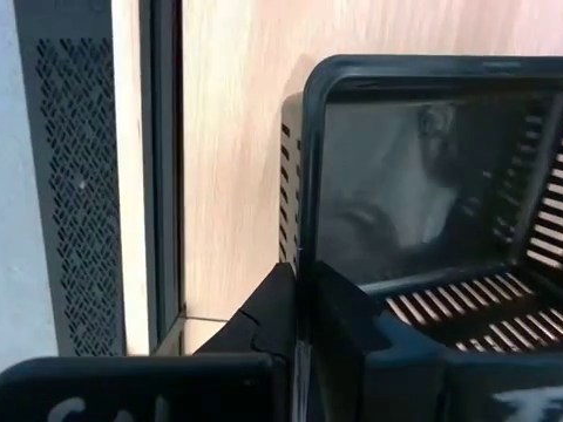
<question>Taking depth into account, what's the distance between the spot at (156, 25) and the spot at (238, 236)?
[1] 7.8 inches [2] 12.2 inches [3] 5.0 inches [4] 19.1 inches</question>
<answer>3</answer>
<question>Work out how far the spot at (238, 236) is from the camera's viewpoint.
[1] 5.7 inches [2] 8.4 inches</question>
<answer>2</answer>
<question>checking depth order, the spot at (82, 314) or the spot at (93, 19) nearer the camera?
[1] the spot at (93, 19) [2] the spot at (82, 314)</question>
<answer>1</answer>
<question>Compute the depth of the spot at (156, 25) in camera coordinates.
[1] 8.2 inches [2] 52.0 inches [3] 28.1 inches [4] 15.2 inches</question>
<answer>1</answer>
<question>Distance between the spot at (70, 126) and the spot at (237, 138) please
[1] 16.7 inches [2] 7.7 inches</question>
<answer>1</answer>
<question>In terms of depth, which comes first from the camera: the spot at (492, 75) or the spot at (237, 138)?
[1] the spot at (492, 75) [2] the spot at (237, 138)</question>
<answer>1</answer>
